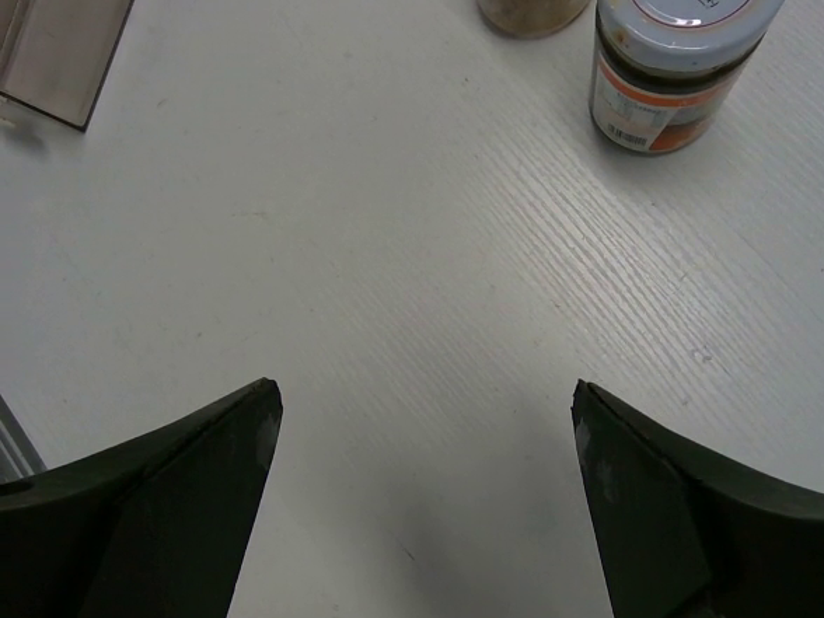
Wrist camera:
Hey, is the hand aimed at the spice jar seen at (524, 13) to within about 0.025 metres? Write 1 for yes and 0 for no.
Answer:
0
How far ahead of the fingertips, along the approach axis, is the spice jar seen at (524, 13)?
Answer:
20.8 centimetres
